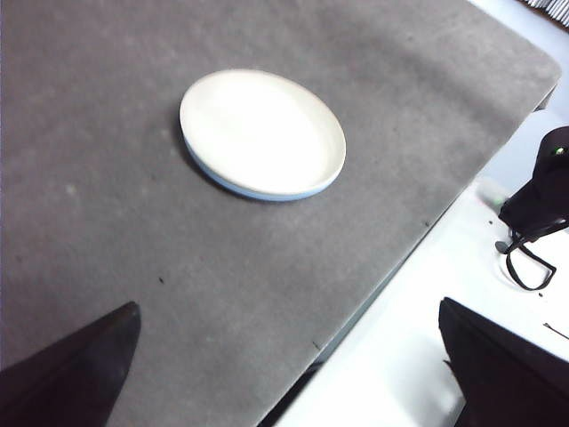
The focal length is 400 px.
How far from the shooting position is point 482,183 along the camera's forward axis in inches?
22.51

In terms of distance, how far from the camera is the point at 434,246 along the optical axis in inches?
19.31

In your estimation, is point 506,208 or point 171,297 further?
point 506,208

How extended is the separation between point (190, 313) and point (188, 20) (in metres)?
0.46

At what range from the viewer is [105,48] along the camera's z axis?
0.53m

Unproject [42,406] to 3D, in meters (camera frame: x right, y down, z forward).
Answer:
(-0.050, 0.039, 0.081)

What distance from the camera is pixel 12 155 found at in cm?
41.5

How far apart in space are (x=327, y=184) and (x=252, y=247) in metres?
0.12

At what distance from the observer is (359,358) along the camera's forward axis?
1.286 feet

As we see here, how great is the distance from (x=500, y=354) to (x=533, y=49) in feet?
3.17

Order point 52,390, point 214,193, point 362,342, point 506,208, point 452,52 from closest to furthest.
point 52,390, point 362,342, point 214,193, point 506,208, point 452,52

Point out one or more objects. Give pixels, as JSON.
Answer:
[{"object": "looped cable", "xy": [509, 259]}]

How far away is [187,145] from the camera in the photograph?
455 mm

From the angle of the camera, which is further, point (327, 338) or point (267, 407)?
point (327, 338)

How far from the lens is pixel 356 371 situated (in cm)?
38.4

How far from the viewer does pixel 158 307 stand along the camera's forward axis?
36.8cm

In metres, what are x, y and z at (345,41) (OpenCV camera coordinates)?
(0.092, -0.293, 0.687)

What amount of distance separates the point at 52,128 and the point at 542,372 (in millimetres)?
496
